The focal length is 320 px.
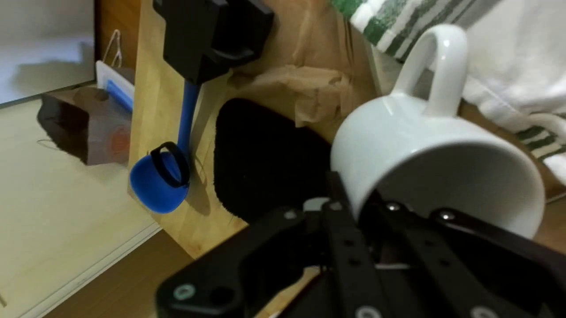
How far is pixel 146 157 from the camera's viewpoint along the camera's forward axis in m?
0.447

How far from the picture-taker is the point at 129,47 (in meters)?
2.124

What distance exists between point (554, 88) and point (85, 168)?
2.271 metres

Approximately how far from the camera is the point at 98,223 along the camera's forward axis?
5.940 ft

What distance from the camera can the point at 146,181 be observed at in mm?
449

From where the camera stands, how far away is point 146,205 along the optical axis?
1.421ft

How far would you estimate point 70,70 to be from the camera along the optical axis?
7.332 feet

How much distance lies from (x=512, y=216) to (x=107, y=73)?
2296mm

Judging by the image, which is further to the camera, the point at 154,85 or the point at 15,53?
the point at 15,53

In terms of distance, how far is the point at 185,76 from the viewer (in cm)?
30.3

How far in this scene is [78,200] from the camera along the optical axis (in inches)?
72.70

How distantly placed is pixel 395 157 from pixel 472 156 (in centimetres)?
6.3

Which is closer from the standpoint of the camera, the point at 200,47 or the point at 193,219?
the point at 200,47

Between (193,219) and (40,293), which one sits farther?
(40,293)

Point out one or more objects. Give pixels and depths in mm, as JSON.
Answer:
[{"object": "white mug", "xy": [389, 132], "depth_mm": 147}]

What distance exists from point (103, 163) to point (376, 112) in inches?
77.53

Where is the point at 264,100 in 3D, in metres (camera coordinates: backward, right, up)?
(-0.308, -0.020, 0.057)

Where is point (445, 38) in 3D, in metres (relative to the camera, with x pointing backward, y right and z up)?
(-0.134, 0.066, 0.051)
